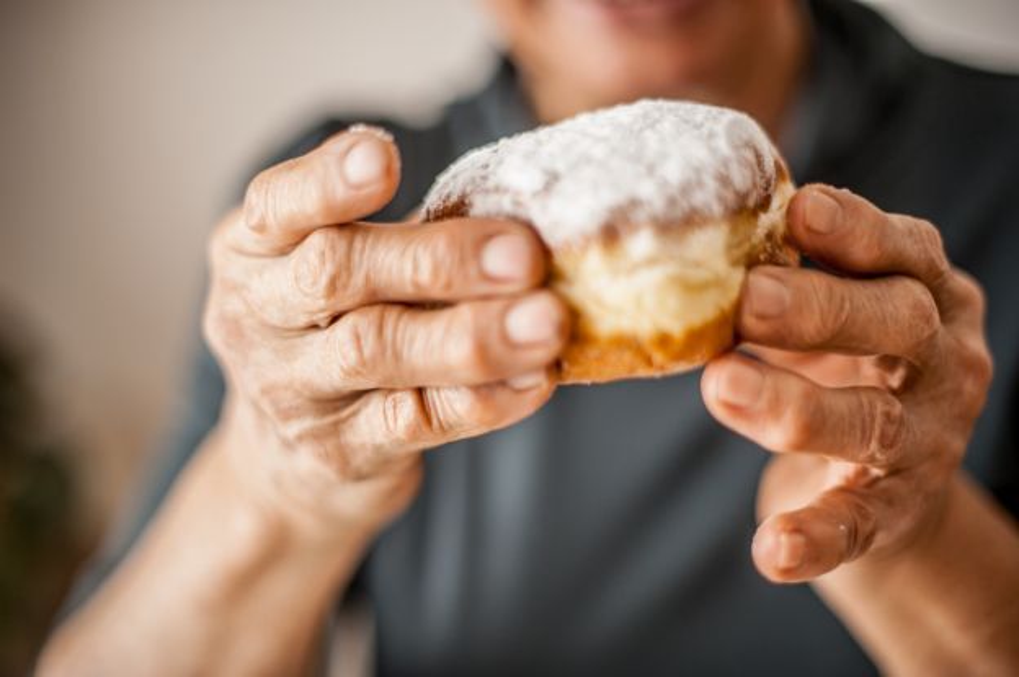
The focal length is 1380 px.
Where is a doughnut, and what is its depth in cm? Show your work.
Location: (637, 227)
Opposite edges: (438, 178), (794, 263)
Span in the image = sqrt((794 - 438)^2 + (263 - 178)^2) = 366 px
Actual span ≈ 8.3 cm
Distance = focal length * actual span / span in the image = 1380 * 8.3 / 366 = 31.3 cm
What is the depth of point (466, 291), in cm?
29.9
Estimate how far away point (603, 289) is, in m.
0.312
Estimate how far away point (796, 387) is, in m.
0.300
